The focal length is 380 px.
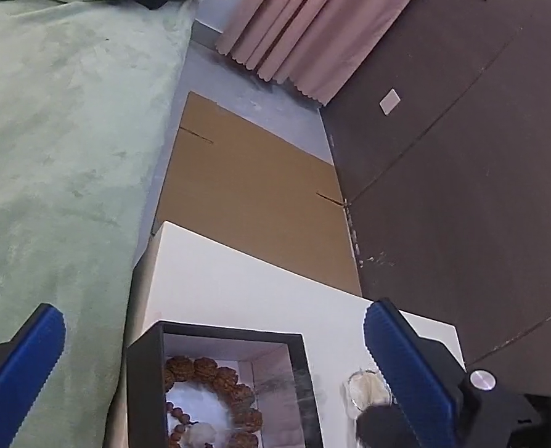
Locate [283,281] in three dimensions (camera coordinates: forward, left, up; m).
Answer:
(0.368, -0.009, -0.056)

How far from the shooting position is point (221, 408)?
245 mm

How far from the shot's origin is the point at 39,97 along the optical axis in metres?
0.309

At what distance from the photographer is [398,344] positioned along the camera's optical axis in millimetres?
94

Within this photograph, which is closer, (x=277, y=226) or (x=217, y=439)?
(x=217, y=439)

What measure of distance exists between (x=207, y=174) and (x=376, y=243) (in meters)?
0.600

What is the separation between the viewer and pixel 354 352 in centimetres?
37.0

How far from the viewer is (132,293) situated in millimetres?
291

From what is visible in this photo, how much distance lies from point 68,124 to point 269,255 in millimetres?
793

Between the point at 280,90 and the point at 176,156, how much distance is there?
91.1cm

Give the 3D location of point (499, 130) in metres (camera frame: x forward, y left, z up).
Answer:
(0.936, -0.659, 0.248)

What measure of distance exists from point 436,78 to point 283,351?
1283 millimetres

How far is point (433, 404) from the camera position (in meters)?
0.075

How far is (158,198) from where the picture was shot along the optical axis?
942mm

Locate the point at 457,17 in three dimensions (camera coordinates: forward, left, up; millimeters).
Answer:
(1182, -734, 759)

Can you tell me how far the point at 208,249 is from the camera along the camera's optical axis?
333 millimetres

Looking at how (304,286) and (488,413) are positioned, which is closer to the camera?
(488,413)

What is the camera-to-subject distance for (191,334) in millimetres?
217

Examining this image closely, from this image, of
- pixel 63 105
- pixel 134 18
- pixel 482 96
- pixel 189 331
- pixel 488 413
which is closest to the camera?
pixel 488 413

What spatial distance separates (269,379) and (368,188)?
1.199 meters

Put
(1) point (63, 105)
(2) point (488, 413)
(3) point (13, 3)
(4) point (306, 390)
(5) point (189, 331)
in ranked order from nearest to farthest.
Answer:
(2) point (488, 413) < (5) point (189, 331) < (4) point (306, 390) < (1) point (63, 105) < (3) point (13, 3)

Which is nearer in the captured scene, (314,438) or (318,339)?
(314,438)
